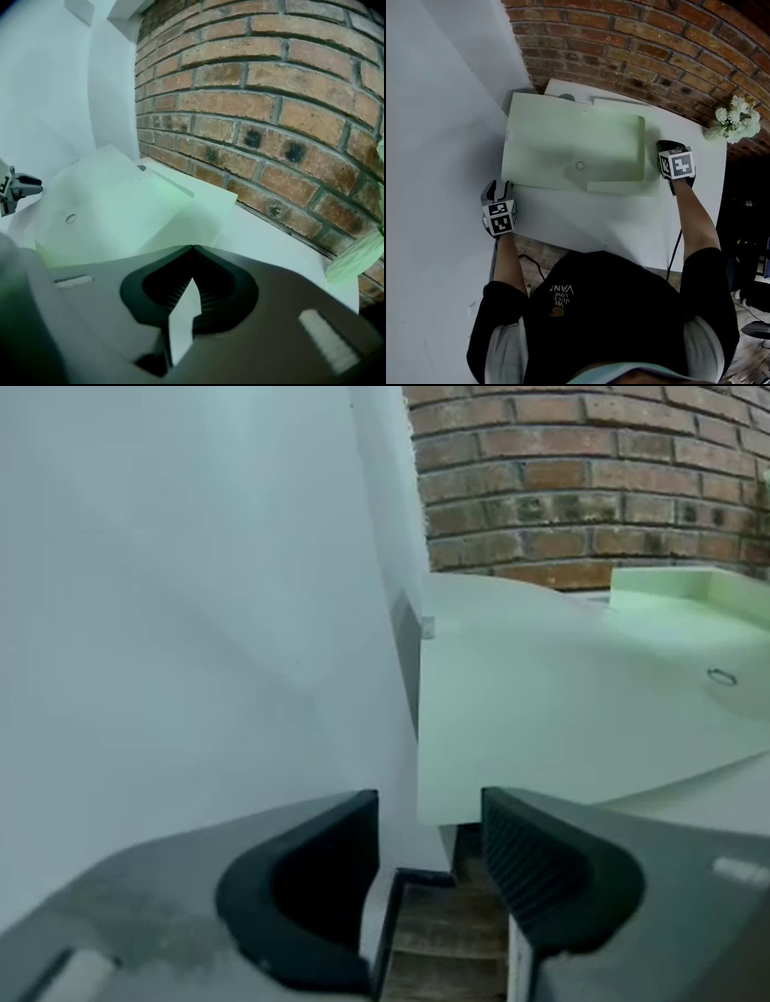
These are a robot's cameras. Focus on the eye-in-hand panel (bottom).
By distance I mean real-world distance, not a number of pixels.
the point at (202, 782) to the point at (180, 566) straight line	16 cm
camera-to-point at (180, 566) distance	17 cm
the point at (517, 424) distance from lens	28 cm
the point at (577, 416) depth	24 cm
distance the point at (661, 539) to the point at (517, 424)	33 cm
